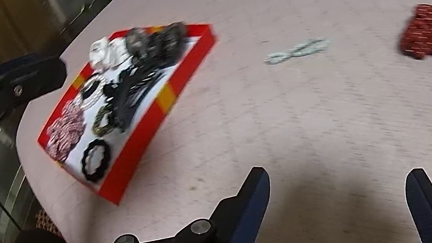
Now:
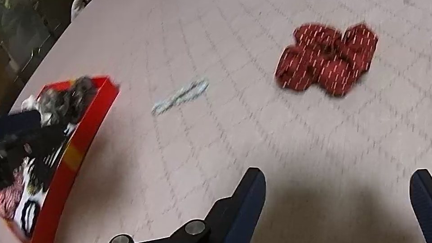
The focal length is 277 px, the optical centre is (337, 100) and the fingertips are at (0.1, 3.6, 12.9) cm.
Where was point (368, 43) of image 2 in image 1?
out of view
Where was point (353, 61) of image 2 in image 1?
out of view
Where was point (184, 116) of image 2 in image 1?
[305, 68]
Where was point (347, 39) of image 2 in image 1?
out of view
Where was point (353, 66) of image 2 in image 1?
out of view
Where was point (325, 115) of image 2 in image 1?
out of view
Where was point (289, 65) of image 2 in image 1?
[414, 35]
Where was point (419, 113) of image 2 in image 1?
out of view
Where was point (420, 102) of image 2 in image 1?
out of view
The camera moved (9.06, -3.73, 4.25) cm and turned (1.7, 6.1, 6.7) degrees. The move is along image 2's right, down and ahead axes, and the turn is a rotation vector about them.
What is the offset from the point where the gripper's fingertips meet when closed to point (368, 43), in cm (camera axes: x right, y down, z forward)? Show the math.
In image 1: out of view, so can't triangulate
Depth ≈ 26.6 cm
Right of the camera ≈ 3.1 cm
Down from the camera ≈ -5.6 cm
From the fingertips = (right, down, depth) - fingertips = (3.1, -5.6, 26.6) - (0.1, 3.6, 12.9) = (3.0, -9.2, 13.7) cm
Between the fingers? no
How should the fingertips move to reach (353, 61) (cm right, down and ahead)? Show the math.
In image 1: out of view, so can't triangulate
Depth ≈ 24.0 cm
Right of the camera = (x - centre x) * depth / focal length = (353 - 337) * 24.0 / 277 = 1.4 cm
Down from the camera = (y - centre y) * depth / focal length = (61 - 100) * 24.0 / 277 = -3.4 cm
From the fingertips = (right, down, depth) - fingertips = (1.4, -3.4, 24.0) - (0.1, 3.6, 12.9) = (1.3, -7.0, 11.1) cm
Between the fingers? no
